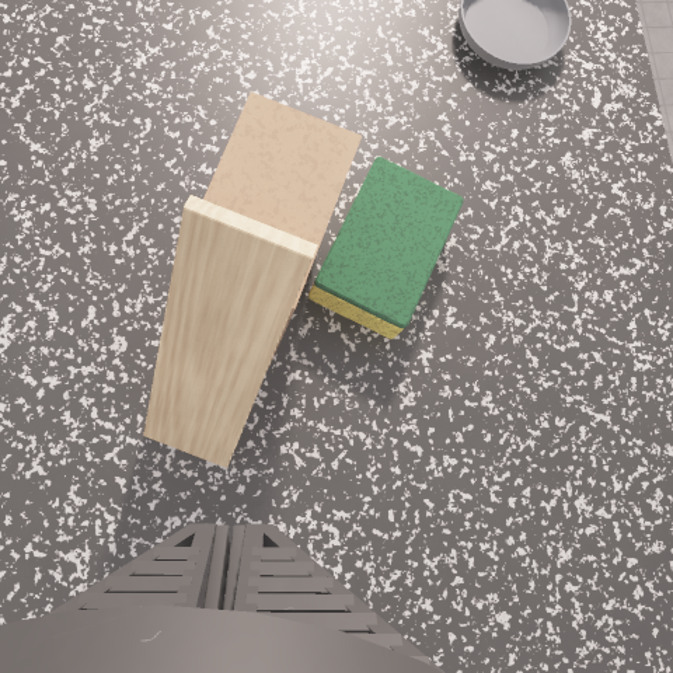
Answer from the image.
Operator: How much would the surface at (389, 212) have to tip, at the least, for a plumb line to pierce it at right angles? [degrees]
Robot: 0°
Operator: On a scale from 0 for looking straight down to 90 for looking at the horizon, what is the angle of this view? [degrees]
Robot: 17°
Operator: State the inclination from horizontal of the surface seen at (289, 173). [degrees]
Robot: 0°
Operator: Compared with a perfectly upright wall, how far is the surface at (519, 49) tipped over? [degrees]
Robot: 90°
